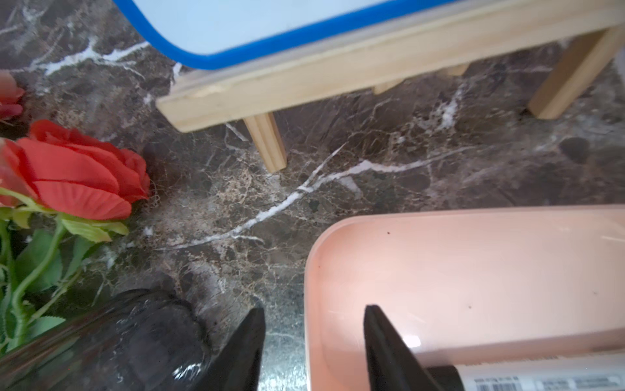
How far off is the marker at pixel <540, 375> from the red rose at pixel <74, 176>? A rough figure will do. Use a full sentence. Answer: The marker at pixel <540, 375> lies at a distance from the red rose at pixel <74, 176> of about 29 cm.
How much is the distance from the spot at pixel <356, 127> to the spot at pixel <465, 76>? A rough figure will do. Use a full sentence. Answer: distance from the spot at pixel <356, 127> to the spot at pixel <465, 76> is roughly 8 cm
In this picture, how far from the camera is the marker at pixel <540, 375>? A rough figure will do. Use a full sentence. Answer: Looking through the camera, the marker at pixel <540, 375> is about 11 cm away.
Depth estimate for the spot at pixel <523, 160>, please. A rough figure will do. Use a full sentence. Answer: Relative to the camera, the spot at pixel <523, 160> sits at a depth of 14 cm.
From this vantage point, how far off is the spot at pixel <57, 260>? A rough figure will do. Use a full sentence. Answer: Measured from the camera, the spot at pixel <57, 260> is 16 cm away.
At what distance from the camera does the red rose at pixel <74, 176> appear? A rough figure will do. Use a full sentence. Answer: In camera coordinates, the red rose at pixel <74, 176> has a depth of 14 cm.
